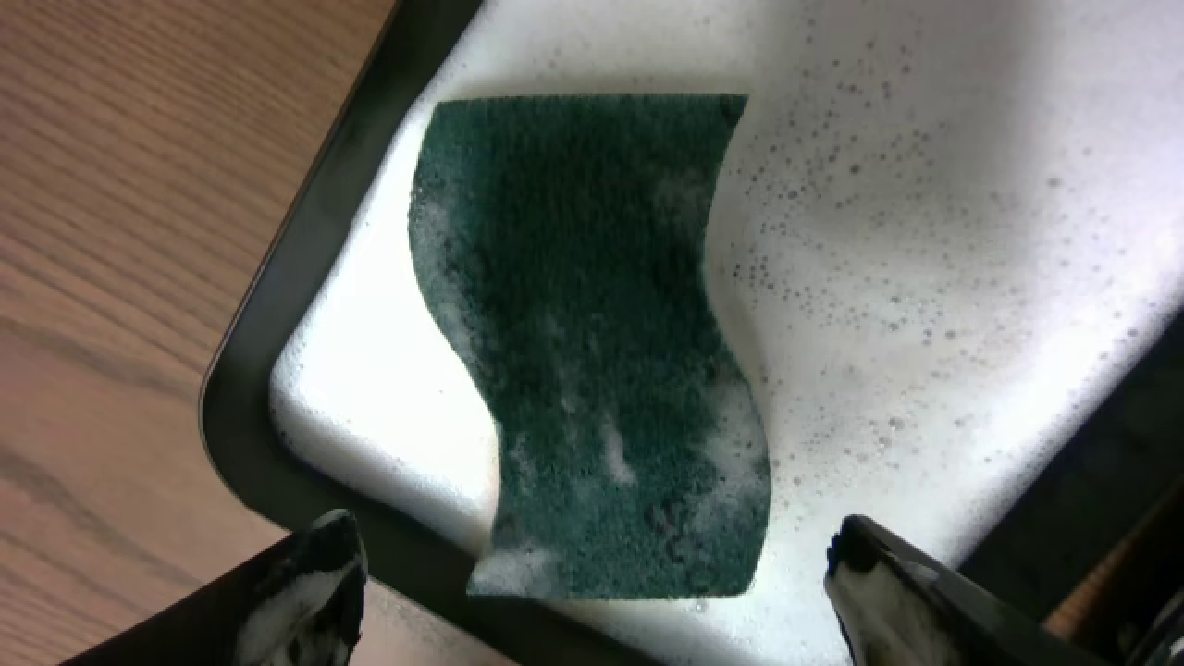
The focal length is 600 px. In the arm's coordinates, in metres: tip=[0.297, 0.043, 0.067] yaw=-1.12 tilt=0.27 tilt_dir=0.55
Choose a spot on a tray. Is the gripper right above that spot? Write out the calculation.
Tray: pixel (918, 431)
Spot straight below the gripper: (597, 426)
Error right in the image ≈ 0.089 m
Error up in the image ≈ -0.005 m
Image right, in the arm's axes = (cos(yaw), sin(yaw)) = (cos(-1.12), sin(-1.12)) = (0.436, -0.900)
Image up, in the arm's axes = (-sin(yaw), cos(yaw)) = (0.900, 0.436)
Move = error right × image right + error up × image up = 0.089 × (0.436, -0.900) + (-0.005) × (0.900, 0.436) = (0.034, -0.082) m
New position = tip + move = (0.297, 0.043) + (0.034, -0.082) = (0.331, -0.039) m
Length of the move = √(0.034² + (-0.082)²) = 0.089 m
Lined up (within 0.02 m)? 0.089 ≥ 0.02, so no
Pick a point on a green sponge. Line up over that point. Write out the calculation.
Green sponge: pixel (565, 182)
Spot straight below the gripper: (597, 426)
Error right in the image ≈ -0.008 m
Error up in the image ≈ 0.059 m
Image right, in the arm's axes = (cos(yaw), sin(yaw)) = (cos(-1.12), sin(-1.12)) = (0.436, -0.900)
Image up, in the arm's axes = (-sin(yaw), cos(yaw)) = (0.900, 0.436)
Move = error right × image right + error up × image up = -0.008 × (0.436, -0.900) + 0.059 × (0.900, 0.436) = (0.050, 0.033) m
New position = tip + move = (0.297, 0.043) + (0.050, 0.033) = (0.347, 0.076) m
Length of the move = √(0.050² + 0.033²) = 0.060 m
Lined up before the move (within 0.02 m)? 0.060 ≥ 0.02, so no
